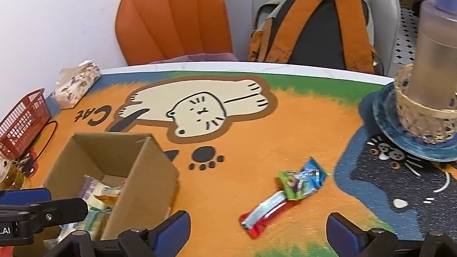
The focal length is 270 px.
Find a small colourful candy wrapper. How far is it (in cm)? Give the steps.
Position in the image: (302, 183)
Edges: (283, 189), (323, 170)
Size in the image = √((323 - 283)² + (189 - 170)²) = 44 px
True size ≈ 5.3 cm
Depth = focal length · true size / size in the image = 270 · 5.3 / 44 = 32.5 cm
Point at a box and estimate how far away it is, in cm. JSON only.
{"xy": [112, 157], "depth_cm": 34.8}
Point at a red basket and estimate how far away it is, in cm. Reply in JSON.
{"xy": [23, 126], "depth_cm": 50.7}
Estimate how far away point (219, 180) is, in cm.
36.2
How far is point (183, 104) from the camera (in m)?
0.489
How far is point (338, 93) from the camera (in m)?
0.431
